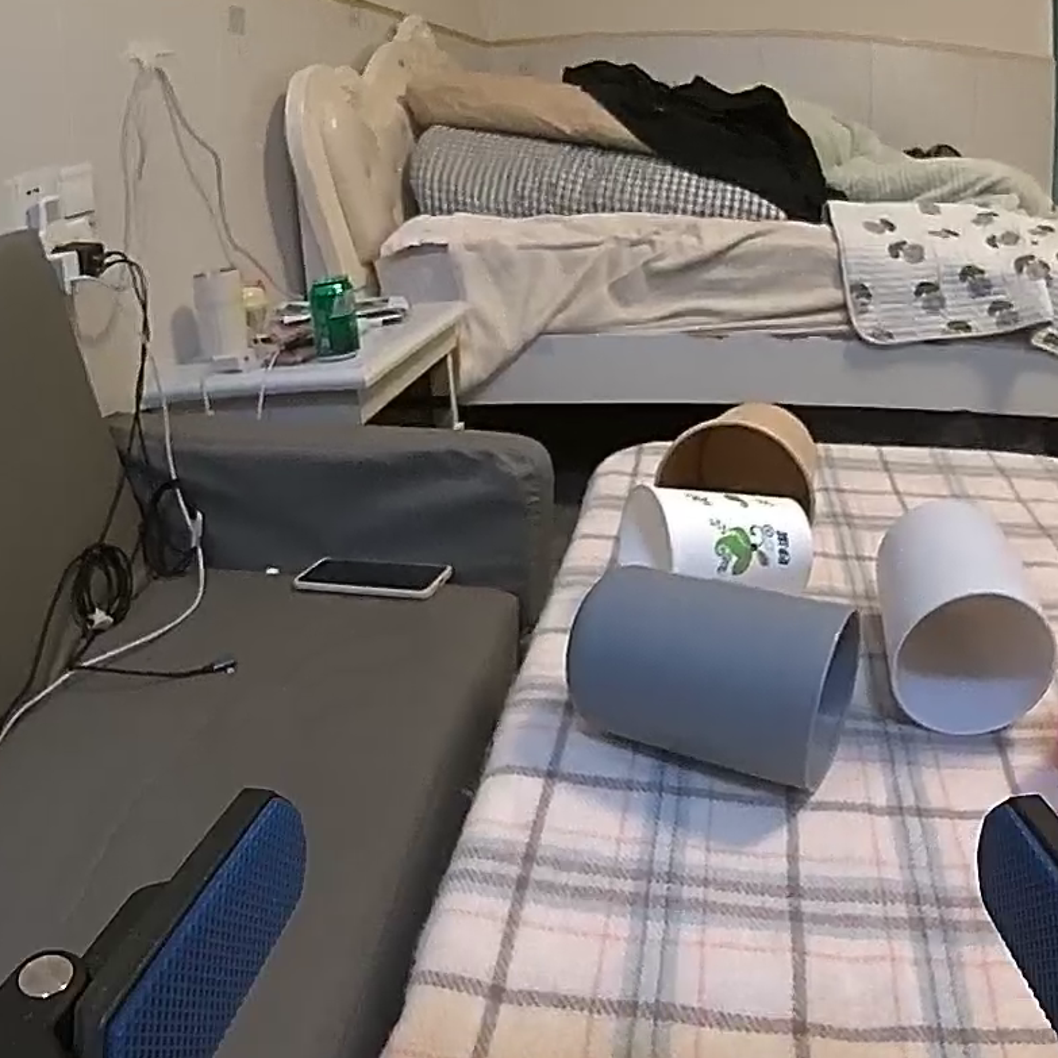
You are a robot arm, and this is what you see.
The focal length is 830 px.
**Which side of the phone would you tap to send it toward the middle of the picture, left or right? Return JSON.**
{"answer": "left"}

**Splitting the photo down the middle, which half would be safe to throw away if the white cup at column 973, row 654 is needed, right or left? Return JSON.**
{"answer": "left"}

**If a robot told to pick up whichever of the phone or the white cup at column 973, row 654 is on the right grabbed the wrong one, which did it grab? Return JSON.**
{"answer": "the phone"}

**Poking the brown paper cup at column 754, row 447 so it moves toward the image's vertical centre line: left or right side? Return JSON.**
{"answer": "right"}

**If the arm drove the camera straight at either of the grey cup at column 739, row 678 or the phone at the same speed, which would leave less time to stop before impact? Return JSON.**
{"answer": "the grey cup"}

